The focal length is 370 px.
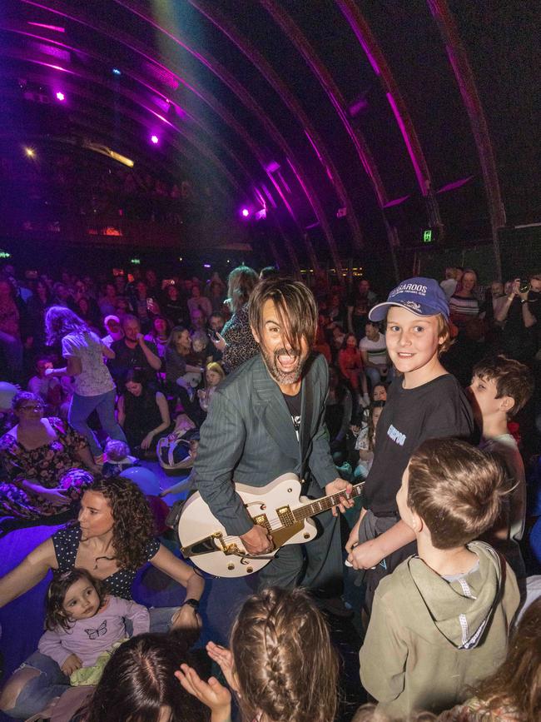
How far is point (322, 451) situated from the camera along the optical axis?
256cm

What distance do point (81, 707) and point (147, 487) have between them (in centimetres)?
237

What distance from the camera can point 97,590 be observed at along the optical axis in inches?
85.4

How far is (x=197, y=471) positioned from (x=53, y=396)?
449 cm

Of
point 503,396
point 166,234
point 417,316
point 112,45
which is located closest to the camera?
point 417,316

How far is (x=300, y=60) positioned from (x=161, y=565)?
36.9 ft

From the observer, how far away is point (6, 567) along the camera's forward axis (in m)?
3.47

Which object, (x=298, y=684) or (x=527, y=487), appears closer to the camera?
(x=298, y=684)

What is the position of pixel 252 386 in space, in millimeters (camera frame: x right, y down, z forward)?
(-100, 144, 2074)

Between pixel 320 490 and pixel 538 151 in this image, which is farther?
pixel 538 151

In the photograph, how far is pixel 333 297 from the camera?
9242 millimetres

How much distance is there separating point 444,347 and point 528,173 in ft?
21.7

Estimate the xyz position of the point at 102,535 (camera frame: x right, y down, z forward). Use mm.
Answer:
(-1051, 1095, 2324)

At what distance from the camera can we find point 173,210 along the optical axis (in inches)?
686

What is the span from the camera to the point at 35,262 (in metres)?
15.2

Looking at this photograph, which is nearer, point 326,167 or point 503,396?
point 503,396

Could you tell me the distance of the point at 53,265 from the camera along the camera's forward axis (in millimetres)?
15469

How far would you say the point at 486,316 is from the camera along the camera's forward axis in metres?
5.72

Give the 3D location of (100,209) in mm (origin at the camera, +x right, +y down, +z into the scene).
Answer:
(-7340, -6532, 15992)

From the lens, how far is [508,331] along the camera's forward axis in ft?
15.6

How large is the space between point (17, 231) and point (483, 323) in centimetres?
1637

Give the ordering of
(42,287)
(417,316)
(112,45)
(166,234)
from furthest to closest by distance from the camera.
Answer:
(166,234) → (112,45) → (42,287) → (417,316)

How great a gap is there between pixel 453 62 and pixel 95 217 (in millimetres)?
14042
